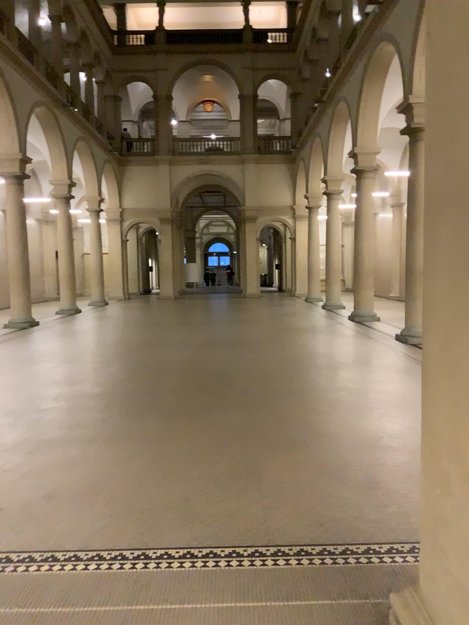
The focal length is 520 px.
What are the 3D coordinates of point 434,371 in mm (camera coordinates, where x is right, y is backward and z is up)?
(730, -1884, -238)

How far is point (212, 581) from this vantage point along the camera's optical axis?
2.55 metres

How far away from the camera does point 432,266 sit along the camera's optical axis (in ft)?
6.18

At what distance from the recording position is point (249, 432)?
4707 mm

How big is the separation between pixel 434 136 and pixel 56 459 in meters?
3.67

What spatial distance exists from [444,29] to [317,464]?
3105 millimetres

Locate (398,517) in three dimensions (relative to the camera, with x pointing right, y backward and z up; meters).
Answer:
(1.00, -3.14, -1.28)

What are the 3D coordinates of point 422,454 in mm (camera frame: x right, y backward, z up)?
(705, -1936, -554)

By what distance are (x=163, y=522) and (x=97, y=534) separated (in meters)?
0.39

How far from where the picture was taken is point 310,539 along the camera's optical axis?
9.55 ft

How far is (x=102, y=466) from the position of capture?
4.02 m

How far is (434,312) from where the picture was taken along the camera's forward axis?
1.89m

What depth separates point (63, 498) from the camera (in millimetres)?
3496

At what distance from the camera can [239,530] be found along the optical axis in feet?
9.93

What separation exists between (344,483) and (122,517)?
59.9 inches

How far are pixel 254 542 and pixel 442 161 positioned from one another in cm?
221

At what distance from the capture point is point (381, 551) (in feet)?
9.07
